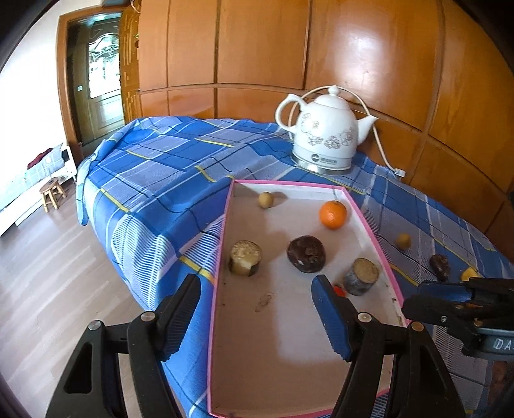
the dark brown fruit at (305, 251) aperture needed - 4.3 cm
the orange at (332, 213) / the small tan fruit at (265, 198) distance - 10.0 cm
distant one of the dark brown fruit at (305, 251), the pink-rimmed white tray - The dark brown fruit
